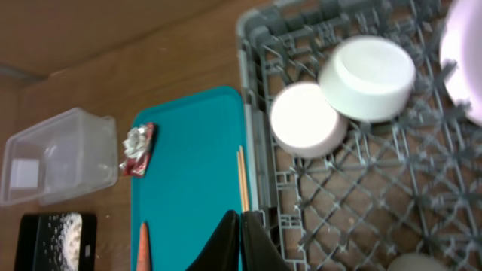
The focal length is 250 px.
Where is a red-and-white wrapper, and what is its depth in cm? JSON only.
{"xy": [138, 143], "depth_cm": 56.1}
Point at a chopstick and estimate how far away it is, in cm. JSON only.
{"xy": [242, 166], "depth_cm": 47.2}
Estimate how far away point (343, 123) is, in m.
0.343
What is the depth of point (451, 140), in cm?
33.3
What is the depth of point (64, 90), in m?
0.787
